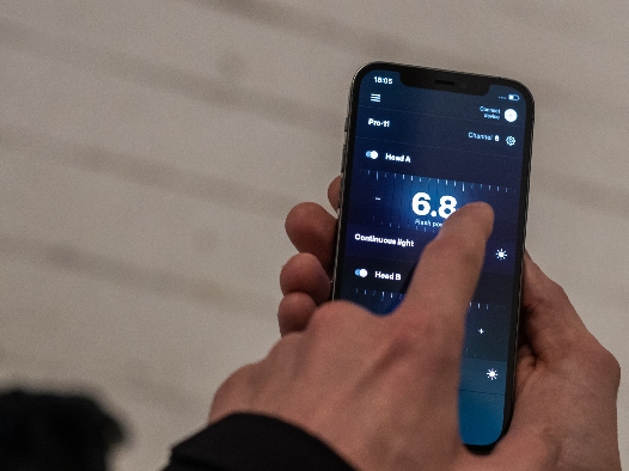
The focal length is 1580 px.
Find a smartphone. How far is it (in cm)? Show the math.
Location: (422, 189)
Edges: (407, 66), (484, 448)
Size in the image = √((484 - 407)² + (448 - 66)²) = 390 px
True size ≈ 14.5 cm
Depth = focal length · true size / size in the image = 1580 · 14.5 / 390 = 58.7 cm
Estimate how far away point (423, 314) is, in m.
0.497
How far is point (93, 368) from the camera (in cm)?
84.9
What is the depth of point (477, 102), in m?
0.597
